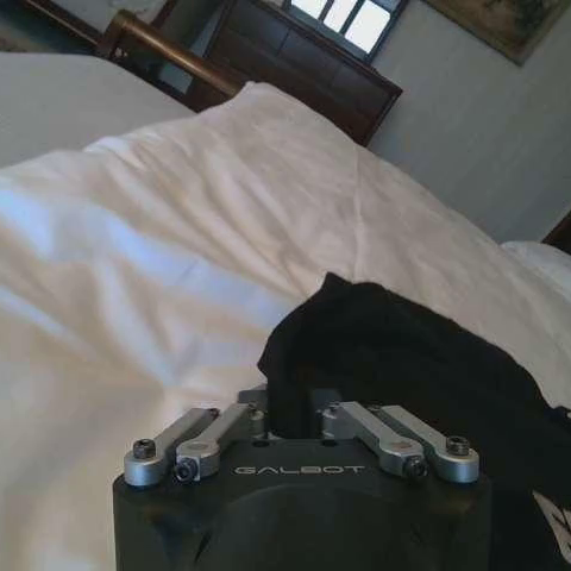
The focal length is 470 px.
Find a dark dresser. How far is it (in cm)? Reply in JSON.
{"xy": [259, 41], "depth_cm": 278.3}
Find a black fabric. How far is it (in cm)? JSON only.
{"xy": [357, 339], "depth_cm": 32.5}
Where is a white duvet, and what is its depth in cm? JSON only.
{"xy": [71, 297], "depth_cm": 25.0}
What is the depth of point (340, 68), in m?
2.784
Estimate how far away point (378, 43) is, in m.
3.082
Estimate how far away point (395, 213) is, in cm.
84.1
